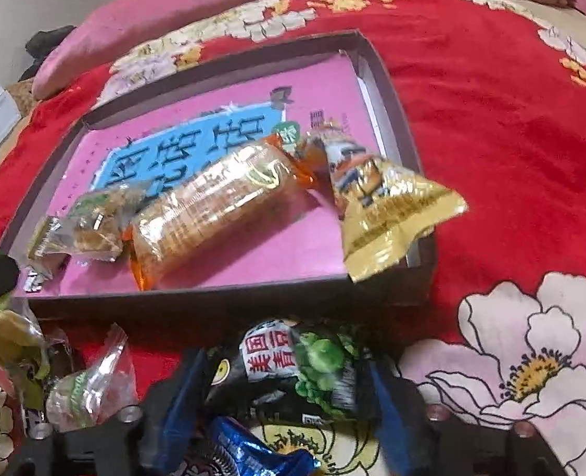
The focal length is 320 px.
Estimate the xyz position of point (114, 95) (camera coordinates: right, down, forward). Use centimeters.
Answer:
(-22.7, -19.1, 33.8)

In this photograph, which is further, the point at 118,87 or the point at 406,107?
the point at 118,87

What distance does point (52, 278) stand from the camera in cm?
17.7

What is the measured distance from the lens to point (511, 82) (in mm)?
180

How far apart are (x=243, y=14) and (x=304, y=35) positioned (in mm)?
193

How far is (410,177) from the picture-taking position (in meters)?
0.095

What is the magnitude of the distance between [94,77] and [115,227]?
486 mm

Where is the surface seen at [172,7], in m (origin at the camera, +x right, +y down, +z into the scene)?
(-0.223, -0.450, 0.461)

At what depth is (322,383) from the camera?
0.096 m

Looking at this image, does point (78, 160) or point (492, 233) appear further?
point (78, 160)

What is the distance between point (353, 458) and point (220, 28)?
1.628 ft

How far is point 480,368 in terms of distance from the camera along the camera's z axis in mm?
93

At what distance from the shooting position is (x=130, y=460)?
5.3 cm

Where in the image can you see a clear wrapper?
(95, 388)

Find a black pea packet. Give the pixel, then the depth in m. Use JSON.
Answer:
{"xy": [308, 373], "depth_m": 0.098}

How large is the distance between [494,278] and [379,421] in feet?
0.241

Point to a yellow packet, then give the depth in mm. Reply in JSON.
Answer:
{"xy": [387, 212], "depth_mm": 93}

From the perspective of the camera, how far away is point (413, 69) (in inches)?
8.31

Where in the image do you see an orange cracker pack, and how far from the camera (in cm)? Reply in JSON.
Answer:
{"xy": [204, 212], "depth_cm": 14.2}

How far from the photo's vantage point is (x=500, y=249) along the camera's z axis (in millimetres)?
117

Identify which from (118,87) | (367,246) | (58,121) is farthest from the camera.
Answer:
(58,121)
